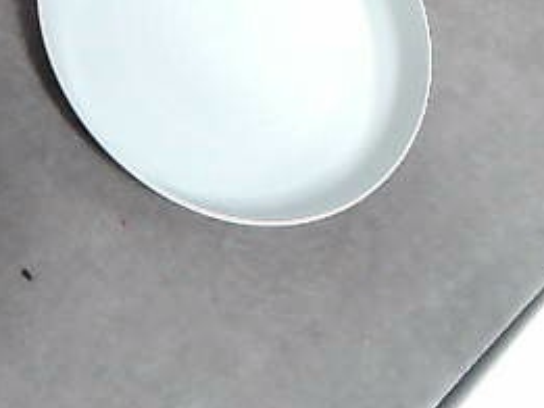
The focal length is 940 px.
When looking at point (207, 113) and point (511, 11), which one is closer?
point (207, 113)

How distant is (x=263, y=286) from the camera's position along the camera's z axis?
0.402 meters

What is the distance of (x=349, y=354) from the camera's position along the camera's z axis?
1.353 ft

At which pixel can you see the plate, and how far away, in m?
(232, 21), 0.418 m

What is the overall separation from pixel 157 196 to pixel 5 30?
0.299 feet

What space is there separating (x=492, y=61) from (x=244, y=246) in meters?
0.177

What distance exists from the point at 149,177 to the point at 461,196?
16.0cm

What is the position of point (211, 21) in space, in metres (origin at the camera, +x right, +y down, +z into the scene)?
(-0.027, -0.081, 0.414)

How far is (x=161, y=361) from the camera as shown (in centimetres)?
37.7

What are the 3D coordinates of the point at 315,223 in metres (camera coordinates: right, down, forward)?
(0.019, 0.009, 0.420)

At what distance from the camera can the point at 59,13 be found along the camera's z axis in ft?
1.245

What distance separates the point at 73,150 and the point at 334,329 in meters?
0.135

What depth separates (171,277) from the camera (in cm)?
38.6

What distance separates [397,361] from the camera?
0.422 metres

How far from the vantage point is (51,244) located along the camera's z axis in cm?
36.8

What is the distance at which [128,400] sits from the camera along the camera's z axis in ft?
1.209

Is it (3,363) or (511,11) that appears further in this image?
(511,11)
